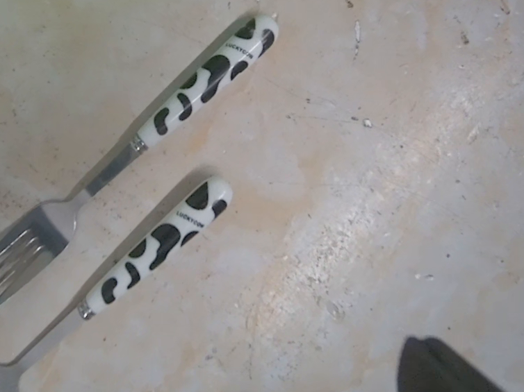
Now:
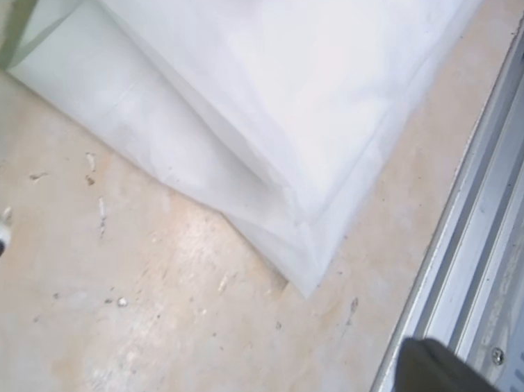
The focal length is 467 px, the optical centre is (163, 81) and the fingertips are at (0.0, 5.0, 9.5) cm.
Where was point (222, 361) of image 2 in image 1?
[462, 210]
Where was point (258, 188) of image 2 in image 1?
out of view
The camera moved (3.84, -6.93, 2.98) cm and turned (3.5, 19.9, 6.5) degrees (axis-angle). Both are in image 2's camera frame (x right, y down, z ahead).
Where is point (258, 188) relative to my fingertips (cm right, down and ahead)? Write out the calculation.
Match in image 1: out of view, so can't triangulate
Estimated depth ≈ 24.1 cm
Right of the camera ≈ 4.9 cm
Down from the camera ≈ 5.2 cm
Offset = (right, down, depth) - fingertips = (4.9, 5.2, 24.1) - (0.0, 5.0, 9.5) = (4.9, 0.2, 14.6) cm
Between the fingers? no
